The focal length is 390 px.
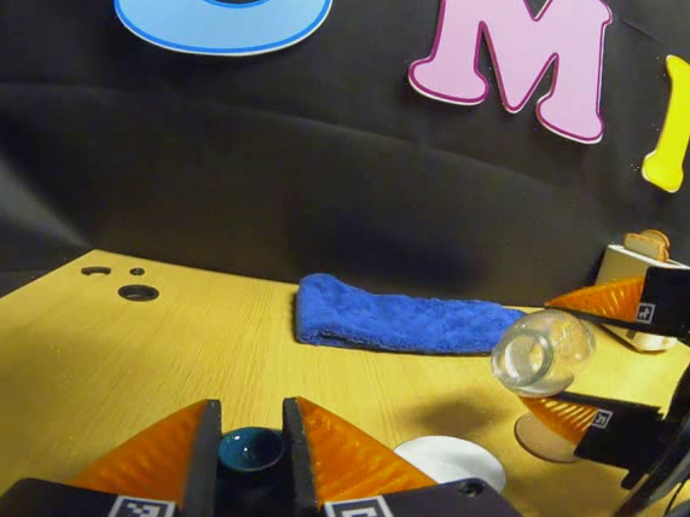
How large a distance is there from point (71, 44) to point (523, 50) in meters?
0.607

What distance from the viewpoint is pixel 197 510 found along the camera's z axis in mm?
69

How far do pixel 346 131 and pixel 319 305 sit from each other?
24.9cm

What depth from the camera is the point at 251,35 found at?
37.0cm

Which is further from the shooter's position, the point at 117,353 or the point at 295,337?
the point at 295,337

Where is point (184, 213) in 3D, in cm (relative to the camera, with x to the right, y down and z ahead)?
(-22.2, -7.1, 51.0)

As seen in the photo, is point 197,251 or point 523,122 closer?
point 523,122

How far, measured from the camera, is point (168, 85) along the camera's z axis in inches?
15.70

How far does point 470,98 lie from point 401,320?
0.338 m

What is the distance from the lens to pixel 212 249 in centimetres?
54.9

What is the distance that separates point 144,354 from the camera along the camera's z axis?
0.325 metres

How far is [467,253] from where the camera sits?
0.582 metres

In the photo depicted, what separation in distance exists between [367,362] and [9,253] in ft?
1.932

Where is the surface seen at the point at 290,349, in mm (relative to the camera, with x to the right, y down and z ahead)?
(-55, 113, 412)

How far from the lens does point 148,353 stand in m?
0.329

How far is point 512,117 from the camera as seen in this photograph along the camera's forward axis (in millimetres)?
473

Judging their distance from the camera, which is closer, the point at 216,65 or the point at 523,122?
the point at 216,65
